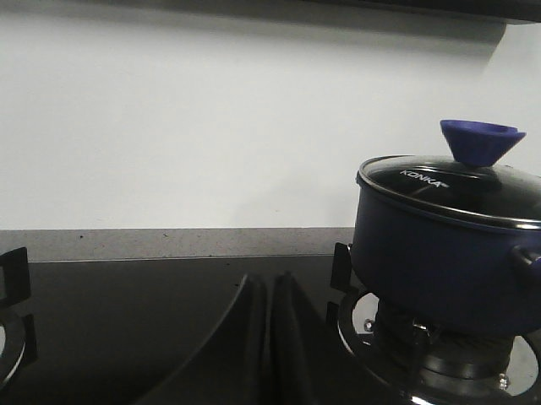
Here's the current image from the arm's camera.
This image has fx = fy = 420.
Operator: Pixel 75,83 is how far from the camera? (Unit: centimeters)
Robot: 48.7 centimeters.
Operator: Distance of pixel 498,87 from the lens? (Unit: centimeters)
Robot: 60.3 centimeters.
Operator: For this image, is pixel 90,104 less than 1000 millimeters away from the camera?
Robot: Yes.
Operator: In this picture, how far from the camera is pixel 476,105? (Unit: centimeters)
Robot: 60.5 centimeters.
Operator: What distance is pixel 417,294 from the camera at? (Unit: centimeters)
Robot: 29.2 centimeters.
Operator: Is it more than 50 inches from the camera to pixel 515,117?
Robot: No.
